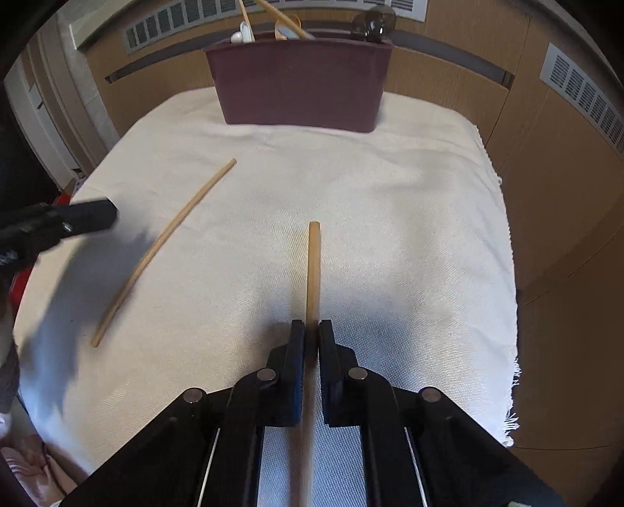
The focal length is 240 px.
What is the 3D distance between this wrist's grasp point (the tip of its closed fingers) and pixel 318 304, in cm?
1.7

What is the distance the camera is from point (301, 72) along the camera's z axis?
17.5 cm

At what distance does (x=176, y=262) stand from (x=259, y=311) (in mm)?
76

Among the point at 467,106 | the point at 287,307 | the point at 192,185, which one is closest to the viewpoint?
the point at 287,307

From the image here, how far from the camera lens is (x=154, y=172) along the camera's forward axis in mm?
210

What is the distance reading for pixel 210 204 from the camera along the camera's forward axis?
18.1 cm

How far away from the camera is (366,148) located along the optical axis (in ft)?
0.695

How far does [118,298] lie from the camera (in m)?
0.142

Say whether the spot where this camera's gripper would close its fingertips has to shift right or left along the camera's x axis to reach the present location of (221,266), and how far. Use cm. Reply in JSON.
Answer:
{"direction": "left", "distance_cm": 6.1}

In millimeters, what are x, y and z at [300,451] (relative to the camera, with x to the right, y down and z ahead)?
(-6, 99, 99)

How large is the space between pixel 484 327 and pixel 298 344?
0.118m

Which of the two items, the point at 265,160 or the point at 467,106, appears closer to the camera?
the point at 265,160

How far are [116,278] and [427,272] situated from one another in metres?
0.237

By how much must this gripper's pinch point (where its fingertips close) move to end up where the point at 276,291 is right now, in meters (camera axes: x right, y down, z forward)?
(-0.022, -0.020, 0.016)

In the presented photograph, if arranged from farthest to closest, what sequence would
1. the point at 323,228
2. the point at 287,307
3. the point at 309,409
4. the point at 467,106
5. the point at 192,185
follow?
1. the point at 467,106
2. the point at 192,185
3. the point at 323,228
4. the point at 287,307
5. the point at 309,409

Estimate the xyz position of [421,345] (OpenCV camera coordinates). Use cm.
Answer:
(6.4, 4.6, 12.2)

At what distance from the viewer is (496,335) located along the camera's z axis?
0.390 feet

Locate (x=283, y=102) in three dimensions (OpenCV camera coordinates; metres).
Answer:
(-0.029, -0.171, 0.210)

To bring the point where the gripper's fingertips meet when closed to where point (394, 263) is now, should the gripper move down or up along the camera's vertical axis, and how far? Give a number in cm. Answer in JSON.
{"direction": "up", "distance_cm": 3.7}

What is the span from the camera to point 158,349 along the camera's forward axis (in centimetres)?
12.7

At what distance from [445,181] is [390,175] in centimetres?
5.1

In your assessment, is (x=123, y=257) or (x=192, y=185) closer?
(x=123, y=257)

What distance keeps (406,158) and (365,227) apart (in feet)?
0.326

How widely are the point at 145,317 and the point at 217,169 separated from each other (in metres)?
0.146

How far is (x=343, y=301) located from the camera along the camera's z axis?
0.140 m

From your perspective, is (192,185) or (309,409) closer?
(309,409)

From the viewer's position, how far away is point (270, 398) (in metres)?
0.073
